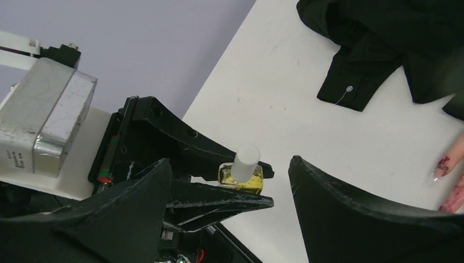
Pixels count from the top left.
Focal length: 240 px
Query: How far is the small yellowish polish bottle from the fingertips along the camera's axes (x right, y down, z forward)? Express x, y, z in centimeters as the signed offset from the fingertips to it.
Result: 0.7, 1.4, 1.9
